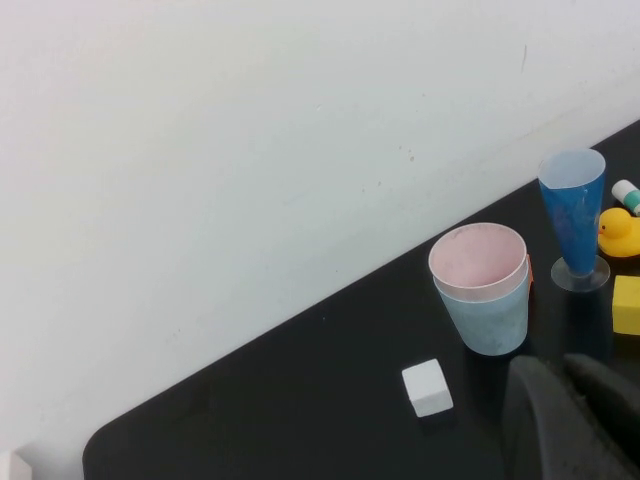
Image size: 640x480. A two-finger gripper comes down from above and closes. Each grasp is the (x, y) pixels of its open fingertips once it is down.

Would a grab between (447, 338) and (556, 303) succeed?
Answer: No

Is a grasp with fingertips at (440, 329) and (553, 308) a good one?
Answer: No

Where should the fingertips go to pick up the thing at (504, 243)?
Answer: [[429, 287], [535, 264]]

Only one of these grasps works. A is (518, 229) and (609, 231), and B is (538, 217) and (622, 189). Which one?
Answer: B

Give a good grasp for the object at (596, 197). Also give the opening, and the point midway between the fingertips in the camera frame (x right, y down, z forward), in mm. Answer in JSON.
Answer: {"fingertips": [[528, 203], [620, 191]], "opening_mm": 74, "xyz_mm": [222, -43, 541]}

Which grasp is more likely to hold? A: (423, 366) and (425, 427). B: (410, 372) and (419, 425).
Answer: B

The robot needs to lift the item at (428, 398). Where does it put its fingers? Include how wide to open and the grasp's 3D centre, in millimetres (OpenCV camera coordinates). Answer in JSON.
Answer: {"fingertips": [[389, 380], [472, 412]], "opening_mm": 86, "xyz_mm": [96, 135, 550]}

